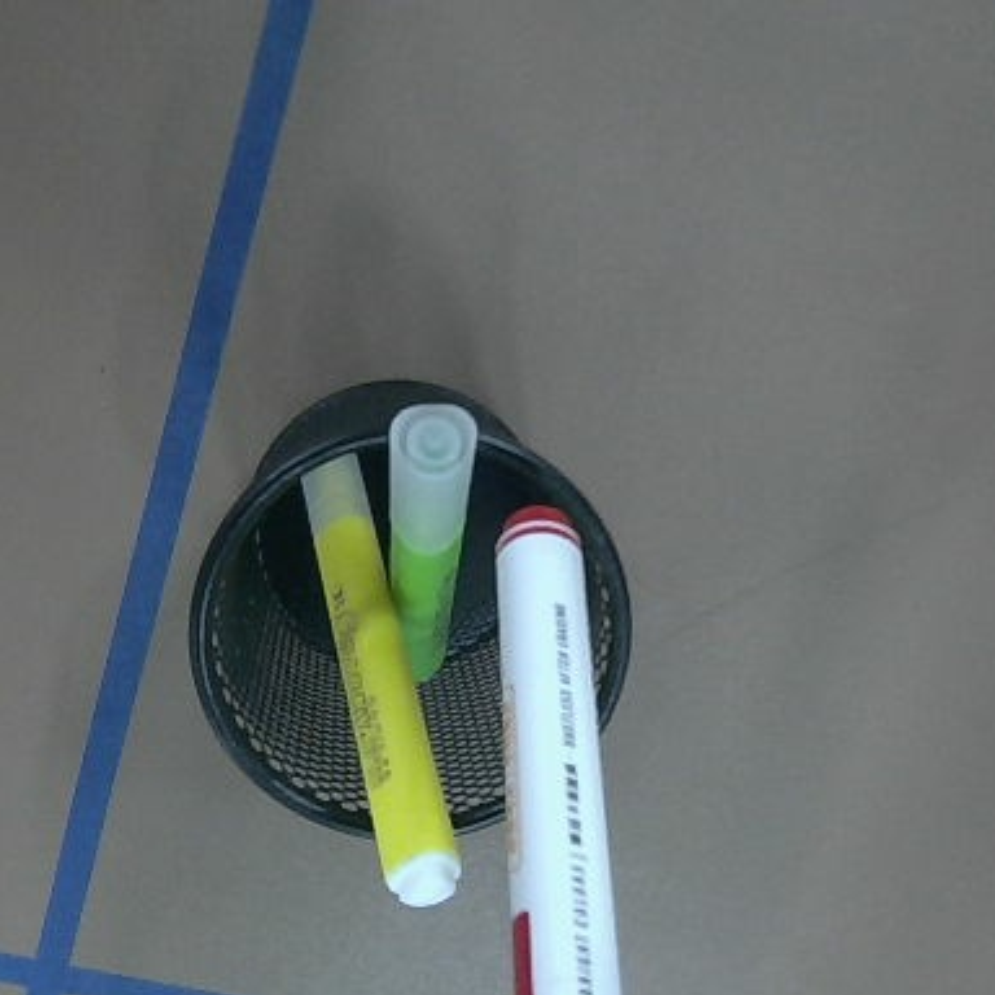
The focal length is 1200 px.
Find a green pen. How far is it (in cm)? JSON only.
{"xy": [434, 439], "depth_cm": 21.5}
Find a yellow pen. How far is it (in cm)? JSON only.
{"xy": [387, 724], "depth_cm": 22.9}
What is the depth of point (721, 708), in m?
0.361
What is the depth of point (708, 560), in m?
0.346
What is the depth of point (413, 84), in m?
0.298
